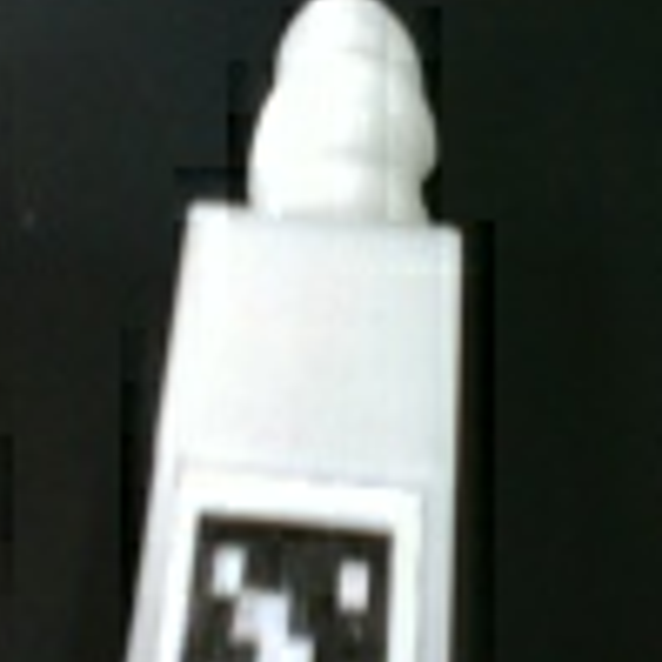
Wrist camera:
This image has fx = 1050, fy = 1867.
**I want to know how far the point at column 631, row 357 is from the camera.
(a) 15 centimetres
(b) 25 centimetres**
a

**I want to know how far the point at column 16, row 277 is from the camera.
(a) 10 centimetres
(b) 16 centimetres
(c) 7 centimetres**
b

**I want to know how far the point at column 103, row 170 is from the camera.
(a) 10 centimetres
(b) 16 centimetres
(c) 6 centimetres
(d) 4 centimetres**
b

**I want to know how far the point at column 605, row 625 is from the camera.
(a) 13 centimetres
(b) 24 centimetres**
a

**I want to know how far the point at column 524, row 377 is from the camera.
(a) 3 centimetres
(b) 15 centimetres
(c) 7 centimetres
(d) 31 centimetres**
b

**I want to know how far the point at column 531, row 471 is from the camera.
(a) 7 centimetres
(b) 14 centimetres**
b

